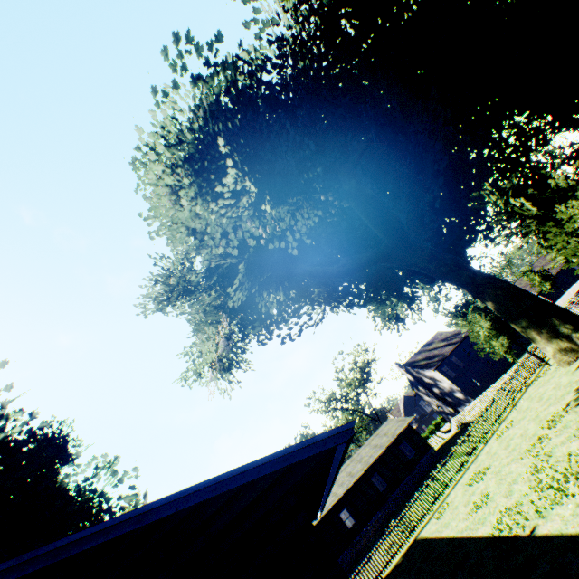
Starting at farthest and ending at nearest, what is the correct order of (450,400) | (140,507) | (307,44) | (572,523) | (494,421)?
(450,400)
(494,421)
(307,44)
(572,523)
(140,507)

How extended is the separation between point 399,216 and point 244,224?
10943 mm

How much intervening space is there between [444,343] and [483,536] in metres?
44.5

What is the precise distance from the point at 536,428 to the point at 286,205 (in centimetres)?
1669

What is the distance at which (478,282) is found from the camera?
67.3ft

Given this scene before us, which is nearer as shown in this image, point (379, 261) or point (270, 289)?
point (270, 289)

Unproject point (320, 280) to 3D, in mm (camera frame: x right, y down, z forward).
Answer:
(2721, -828, 25234)

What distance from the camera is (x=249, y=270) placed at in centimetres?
1883

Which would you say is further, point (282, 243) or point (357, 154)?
point (357, 154)

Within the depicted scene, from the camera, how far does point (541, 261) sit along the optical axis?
64.2 m

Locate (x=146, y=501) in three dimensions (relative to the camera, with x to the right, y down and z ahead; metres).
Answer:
(-12.26, 18.14, 24.75)

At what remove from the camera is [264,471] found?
4152 mm

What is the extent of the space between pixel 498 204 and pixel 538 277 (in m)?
50.6

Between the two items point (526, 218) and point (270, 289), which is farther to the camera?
point (270, 289)

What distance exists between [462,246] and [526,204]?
22837 mm

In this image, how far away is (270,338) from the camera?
25578mm

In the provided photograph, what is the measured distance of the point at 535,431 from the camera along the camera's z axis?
46.5 ft

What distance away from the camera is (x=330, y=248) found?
90.3 ft

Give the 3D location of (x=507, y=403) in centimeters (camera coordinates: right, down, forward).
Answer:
(1705, 893, 2259)

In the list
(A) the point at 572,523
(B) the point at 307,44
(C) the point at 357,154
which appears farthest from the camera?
(C) the point at 357,154

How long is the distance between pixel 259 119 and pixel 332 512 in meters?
37.6

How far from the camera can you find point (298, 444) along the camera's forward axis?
4281mm

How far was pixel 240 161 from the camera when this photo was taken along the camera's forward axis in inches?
530
